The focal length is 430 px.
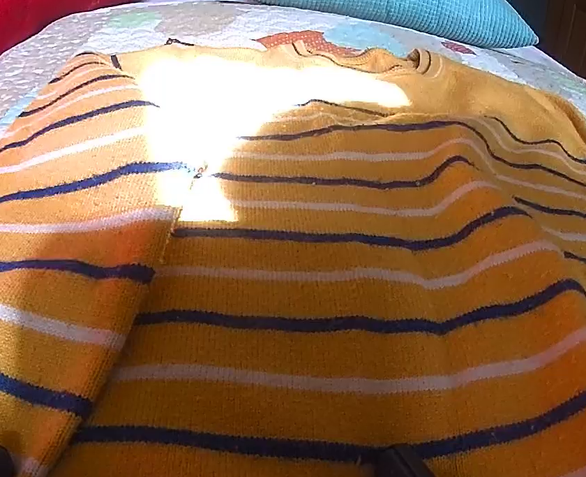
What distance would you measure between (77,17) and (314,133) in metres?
0.455

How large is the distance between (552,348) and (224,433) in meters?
0.109

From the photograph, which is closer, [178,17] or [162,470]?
[162,470]

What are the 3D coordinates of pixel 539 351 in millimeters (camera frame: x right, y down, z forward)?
(84, 32, 123)

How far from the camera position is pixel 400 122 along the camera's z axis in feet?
0.789

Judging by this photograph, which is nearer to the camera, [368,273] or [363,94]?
[368,273]

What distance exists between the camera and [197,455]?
0.300ft

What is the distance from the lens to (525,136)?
0.910 feet

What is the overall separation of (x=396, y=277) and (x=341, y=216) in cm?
3.7

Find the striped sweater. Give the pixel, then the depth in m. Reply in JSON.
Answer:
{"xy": [269, 341], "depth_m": 0.121}

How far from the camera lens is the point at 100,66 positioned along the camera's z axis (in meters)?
0.231

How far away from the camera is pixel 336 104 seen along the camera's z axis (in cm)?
26.4

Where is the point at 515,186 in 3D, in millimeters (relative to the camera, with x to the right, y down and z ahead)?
(125, -33, 216)

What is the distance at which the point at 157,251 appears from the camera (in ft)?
0.416

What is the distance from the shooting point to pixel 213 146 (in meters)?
0.223

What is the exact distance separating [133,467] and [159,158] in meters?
0.110

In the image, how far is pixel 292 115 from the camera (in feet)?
0.818

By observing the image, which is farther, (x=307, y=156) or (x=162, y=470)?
(x=307, y=156)
